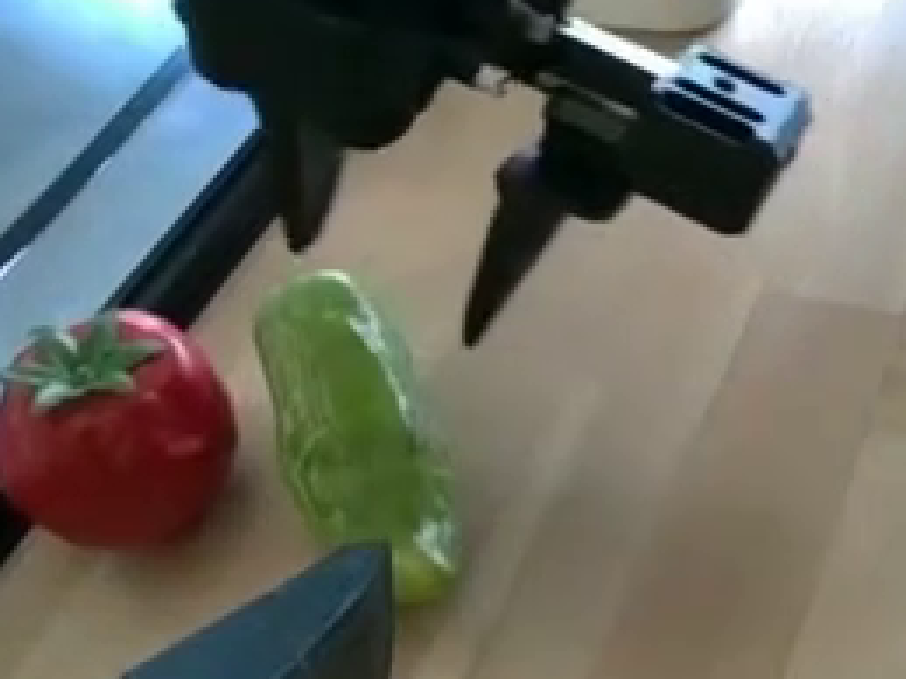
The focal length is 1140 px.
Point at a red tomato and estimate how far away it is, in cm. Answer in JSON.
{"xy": [113, 418], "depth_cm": 31.2}
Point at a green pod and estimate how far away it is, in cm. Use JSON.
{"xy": [355, 432], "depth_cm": 32.5}
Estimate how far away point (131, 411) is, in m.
0.314
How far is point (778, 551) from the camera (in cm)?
31.6
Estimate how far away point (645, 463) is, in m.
0.342
